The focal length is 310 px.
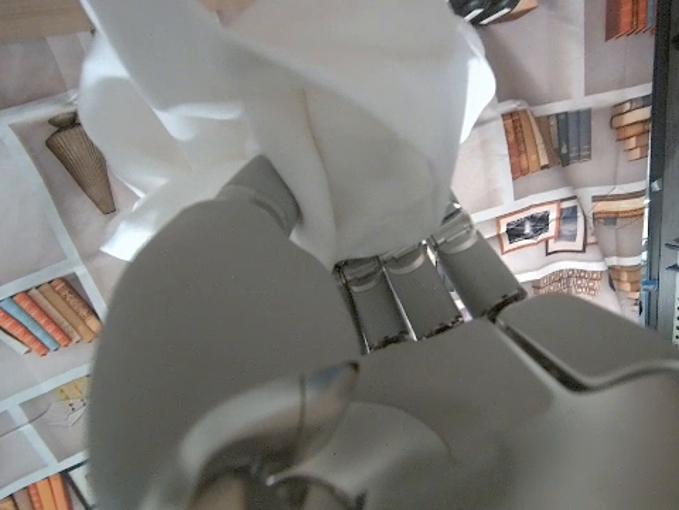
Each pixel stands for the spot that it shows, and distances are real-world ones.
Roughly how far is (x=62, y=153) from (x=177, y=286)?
0.601 meters

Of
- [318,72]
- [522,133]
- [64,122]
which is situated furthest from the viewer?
[522,133]

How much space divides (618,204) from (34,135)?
3.330 ft

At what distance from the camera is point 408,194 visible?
10.2 centimetres

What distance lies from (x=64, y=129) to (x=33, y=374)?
380mm

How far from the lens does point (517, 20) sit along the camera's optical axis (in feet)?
1.862

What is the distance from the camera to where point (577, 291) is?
62.9cm

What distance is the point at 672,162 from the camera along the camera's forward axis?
139.2cm

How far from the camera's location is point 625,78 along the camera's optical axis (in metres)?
0.554

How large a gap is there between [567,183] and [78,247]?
0.865 meters

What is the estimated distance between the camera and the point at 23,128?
0.478 meters

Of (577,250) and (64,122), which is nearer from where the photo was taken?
(64,122)

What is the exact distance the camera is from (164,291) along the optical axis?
56 mm

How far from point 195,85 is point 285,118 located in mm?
28

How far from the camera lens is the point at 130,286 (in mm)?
57

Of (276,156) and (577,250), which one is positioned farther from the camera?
(577,250)

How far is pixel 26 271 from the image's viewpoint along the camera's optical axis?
1.698 ft

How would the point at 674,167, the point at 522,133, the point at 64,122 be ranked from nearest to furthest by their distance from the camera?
the point at 64,122, the point at 522,133, the point at 674,167

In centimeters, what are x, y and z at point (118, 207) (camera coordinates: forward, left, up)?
(51.4, 35.0, 6.8)

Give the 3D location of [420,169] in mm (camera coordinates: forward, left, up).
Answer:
(98, -26, 24)

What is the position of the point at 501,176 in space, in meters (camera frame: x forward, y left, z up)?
(0.568, -0.297, 0.131)

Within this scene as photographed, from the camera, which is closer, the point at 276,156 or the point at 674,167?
the point at 276,156

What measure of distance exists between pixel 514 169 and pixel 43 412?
92.9 centimetres
